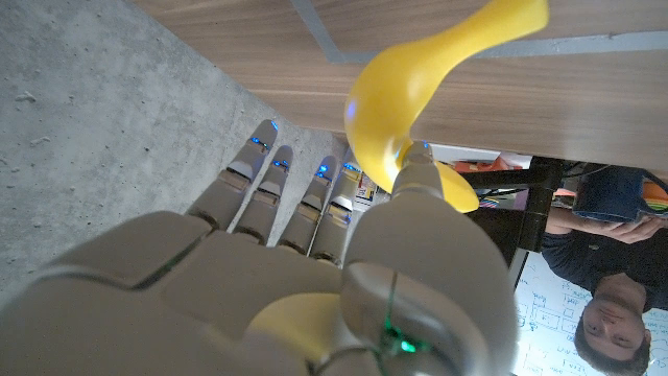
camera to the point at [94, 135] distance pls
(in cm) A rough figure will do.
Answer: 28
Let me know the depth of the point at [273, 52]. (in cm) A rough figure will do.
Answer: 30
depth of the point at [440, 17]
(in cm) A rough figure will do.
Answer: 18
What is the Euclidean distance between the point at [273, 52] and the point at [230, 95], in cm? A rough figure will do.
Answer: 17
